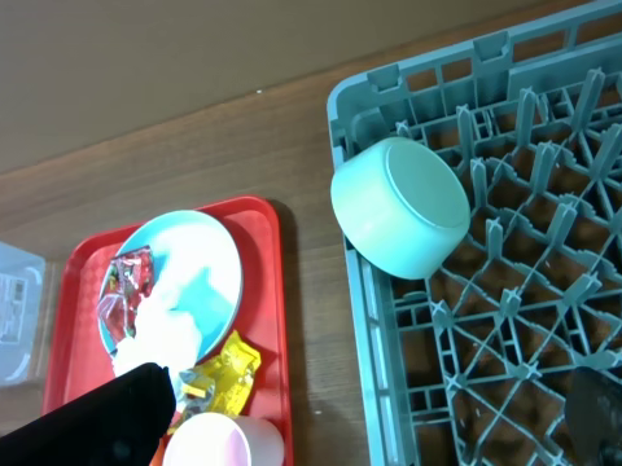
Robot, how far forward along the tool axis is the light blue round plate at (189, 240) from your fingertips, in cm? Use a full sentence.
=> In the gripper's forward direction, the gap from the tips to the light blue round plate at (189, 240) measures 36.7 cm.
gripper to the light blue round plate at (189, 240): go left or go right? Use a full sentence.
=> To reach the light blue round plate at (189, 240), the hand has to go left.
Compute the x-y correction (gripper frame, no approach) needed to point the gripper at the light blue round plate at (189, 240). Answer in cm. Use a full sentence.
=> To center the light blue round plate at (189, 240) on the tool axis, the gripper moves 20.7 cm to the left and 14.0 cm down.
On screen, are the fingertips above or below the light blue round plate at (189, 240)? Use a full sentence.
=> In the image, the fingertips are below the light blue round plate at (189, 240).
